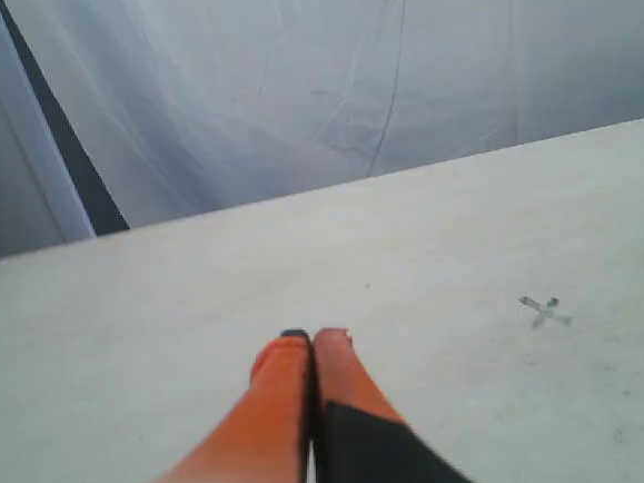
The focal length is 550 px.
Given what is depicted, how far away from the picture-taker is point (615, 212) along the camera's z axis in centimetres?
54.0

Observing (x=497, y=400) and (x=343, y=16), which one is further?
(x=343, y=16)

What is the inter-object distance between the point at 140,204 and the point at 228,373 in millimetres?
523

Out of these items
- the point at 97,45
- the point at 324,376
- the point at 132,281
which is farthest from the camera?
the point at 97,45

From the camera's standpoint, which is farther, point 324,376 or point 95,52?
point 95,52

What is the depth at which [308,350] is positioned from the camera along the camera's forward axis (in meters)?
0.105

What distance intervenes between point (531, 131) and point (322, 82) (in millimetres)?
344

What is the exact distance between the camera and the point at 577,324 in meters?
0.413

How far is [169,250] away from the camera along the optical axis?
650 mm

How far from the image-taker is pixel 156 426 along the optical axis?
1.321 feet

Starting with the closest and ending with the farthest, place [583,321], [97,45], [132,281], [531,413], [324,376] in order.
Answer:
[324,376]
[531,413]
[583,321]
[132,281]
[97,45]

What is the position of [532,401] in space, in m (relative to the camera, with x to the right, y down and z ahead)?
(0.133, 0.101, 0.358)

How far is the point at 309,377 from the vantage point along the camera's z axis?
98 mm

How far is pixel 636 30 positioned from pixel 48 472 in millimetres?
909

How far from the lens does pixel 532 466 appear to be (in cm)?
31.9

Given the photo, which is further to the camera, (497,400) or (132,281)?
(132,281)

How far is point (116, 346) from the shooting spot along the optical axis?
0.499 m

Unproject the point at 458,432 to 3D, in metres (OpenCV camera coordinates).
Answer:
(0.085, 0.118, 0.348)

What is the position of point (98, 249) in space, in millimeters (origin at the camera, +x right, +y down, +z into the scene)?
(-284, 10, 692)

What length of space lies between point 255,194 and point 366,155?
187 millimetres

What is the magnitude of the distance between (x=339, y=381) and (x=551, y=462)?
278mm

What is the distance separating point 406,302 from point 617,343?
6.18 inches

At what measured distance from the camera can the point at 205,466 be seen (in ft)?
0.225
